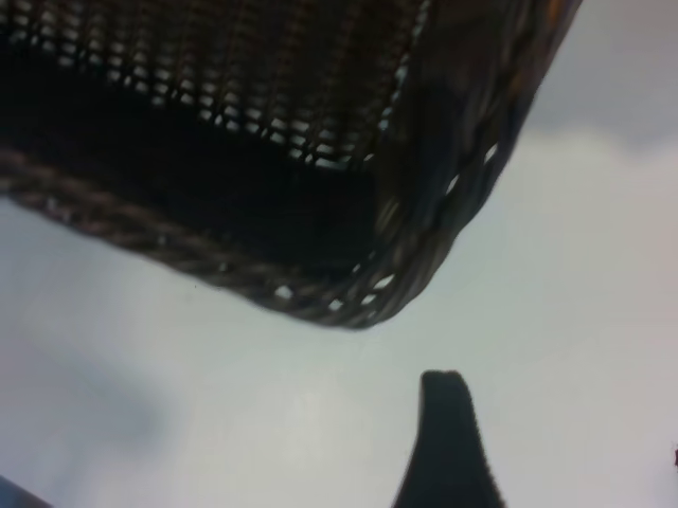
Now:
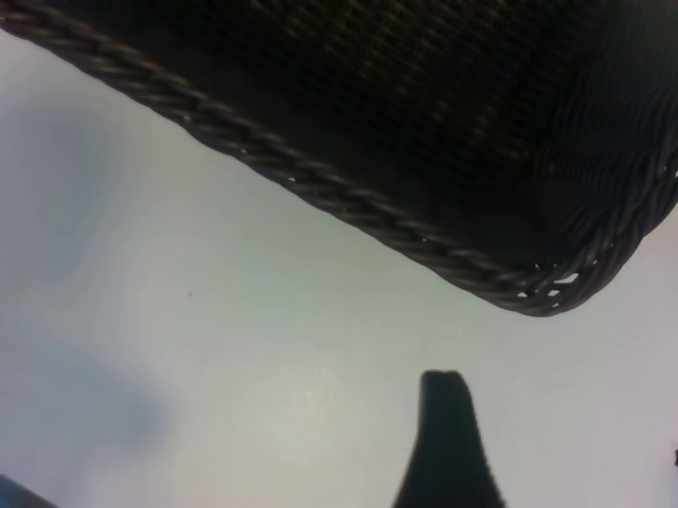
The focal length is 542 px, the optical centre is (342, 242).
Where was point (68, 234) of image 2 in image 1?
[68, 236]
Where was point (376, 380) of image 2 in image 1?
[375, 382]
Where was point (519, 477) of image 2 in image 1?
[518, 480]
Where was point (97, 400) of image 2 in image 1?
[97, 402]
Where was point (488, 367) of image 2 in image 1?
[488, 370]
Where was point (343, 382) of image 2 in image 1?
[343, 384]
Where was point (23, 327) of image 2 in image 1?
[24, 329]
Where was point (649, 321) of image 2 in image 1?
[648, 324]
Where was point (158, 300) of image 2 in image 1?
[158, 301]
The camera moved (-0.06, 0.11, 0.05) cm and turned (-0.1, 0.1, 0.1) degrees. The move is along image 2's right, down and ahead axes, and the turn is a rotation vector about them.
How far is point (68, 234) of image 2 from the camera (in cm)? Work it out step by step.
Same point in image 1: (68, 236)
Lens distortion: small
Corrected for the turn = (68, 236) rotated by (0.1, -0.1, -0.1) degrees = (67, 236)
Shift in y = 236 − 234 = 2 px, too small to triangulate
Depth by eye ≈ 33.4 cm
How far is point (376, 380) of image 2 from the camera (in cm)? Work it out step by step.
Same point in image 1: (375, 382)
Lens distortion: small
Corrected for the turn = (375, 382) rotated by (0.1, -0.1, -0.1) degrees = (374, 381)
Shift in x = 374 − 376 = -2 px, too small to triangulate
Depth by eye ≈ 31.5 cm
